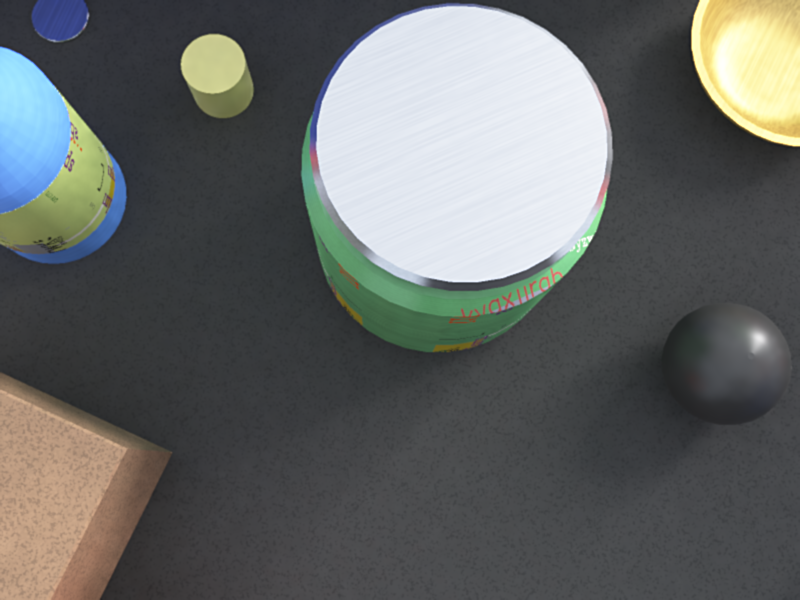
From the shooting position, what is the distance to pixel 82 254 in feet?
1.065

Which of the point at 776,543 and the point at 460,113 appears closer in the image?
the point at 460,113

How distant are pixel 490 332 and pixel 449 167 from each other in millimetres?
78

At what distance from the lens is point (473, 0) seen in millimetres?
353

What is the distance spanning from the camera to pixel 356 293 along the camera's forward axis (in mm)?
266

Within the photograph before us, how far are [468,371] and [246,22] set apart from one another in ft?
0.539

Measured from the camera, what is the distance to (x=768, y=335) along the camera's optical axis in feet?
0.947

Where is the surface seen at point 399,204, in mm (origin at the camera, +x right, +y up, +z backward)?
(0, 25, -229)

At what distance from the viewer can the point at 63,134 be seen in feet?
0.871

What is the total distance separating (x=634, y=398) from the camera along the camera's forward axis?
1.062 feet

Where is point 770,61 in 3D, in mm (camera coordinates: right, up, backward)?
(148, 95, -347)

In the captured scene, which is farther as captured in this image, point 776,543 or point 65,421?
point 776,543

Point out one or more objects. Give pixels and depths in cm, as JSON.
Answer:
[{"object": "coin", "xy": [60, 19], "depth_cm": 34.3}, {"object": "cylinder", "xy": [217, 75], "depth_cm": 31.9}]

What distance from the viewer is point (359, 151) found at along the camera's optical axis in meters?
0.232

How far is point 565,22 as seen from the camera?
13.86 inches

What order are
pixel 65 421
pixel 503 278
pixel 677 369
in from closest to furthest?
pixel 503 278 < pixel 65 421 < pixel 677 369

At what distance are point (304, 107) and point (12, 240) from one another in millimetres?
119

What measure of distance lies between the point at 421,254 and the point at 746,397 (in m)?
0.131
